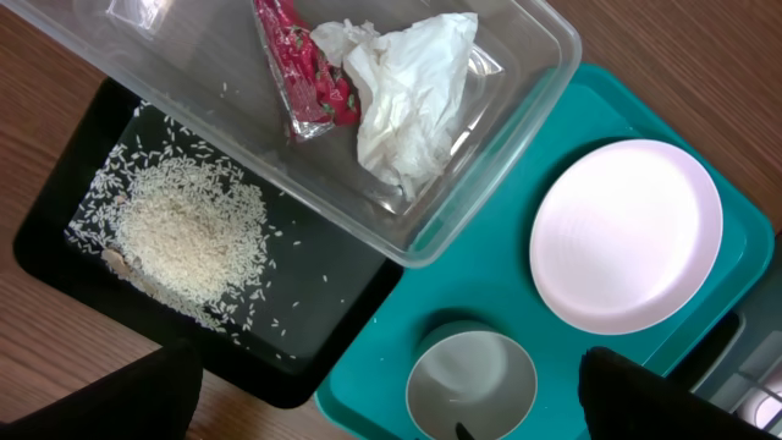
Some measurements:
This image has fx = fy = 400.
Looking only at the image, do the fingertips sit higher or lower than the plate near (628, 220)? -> Lower.
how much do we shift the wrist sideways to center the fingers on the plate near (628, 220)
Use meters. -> Right: 0.228 meters.
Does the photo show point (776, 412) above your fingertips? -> No.
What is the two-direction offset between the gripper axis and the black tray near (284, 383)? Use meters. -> Left: 0.106 meters / down: 0.239 meters.
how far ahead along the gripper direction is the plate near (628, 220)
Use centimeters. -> 27.3 centimeters.
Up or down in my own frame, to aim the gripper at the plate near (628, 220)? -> Down.
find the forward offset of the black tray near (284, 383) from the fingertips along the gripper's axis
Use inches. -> 8.1 inches.
